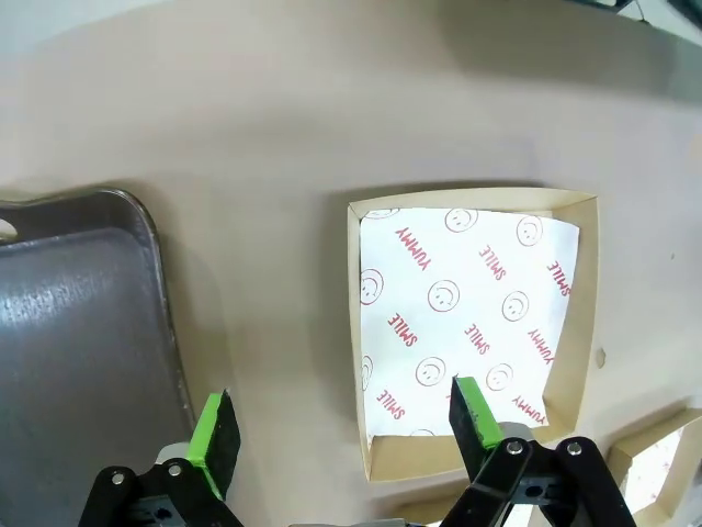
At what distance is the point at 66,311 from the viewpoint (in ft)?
0.602

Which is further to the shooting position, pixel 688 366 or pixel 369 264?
pixel 688 366

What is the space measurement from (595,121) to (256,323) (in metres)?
0.232

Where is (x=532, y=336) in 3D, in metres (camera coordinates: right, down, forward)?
(0.109, 0.040, 0.218)

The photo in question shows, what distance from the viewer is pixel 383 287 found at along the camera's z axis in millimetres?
203

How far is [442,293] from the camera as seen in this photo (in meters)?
0.207

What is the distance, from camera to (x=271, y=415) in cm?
20.8

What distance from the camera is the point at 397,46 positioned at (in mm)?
184

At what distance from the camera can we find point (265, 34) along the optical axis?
0.176 meters

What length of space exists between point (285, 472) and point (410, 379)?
0.095 meters

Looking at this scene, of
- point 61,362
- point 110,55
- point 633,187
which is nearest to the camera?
point 110,55

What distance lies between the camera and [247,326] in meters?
0.199

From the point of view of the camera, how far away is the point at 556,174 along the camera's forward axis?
203 millimetres

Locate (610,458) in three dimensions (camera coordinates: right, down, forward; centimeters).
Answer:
(21.3, 15.5, 24.9)

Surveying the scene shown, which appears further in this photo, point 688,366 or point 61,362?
point 688,366

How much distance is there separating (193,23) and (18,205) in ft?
0.431

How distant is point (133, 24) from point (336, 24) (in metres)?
0.113

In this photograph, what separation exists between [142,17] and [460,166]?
0.194 m

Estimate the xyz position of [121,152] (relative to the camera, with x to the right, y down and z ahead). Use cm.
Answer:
(-11.9, -6.1, 17.7)

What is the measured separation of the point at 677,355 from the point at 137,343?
15.20 inches

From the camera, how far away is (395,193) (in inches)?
7.73

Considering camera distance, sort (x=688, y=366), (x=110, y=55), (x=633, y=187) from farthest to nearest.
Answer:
(x=688, y=366), (x=633, y=187), (x=110, y=55)
